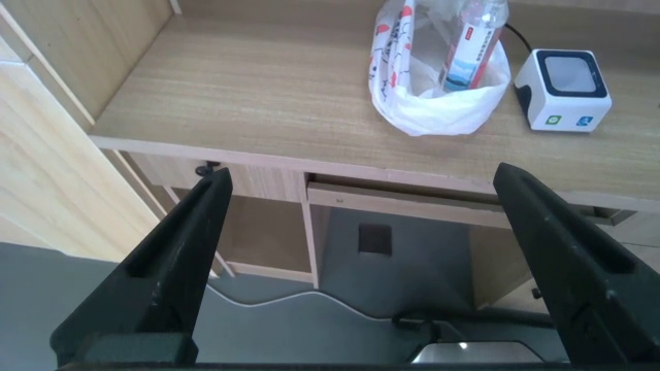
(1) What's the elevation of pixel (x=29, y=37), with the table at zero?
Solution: About 128 mm
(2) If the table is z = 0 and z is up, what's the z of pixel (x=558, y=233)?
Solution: About 289 mm
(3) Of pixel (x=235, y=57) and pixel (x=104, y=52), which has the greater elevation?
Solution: Pixel (x=104, y=52)
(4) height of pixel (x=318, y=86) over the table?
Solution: About 0 mm
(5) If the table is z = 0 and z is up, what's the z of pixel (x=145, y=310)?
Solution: About 296 mm
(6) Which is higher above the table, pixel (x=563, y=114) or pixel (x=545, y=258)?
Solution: Pixel (x=545, y=258)
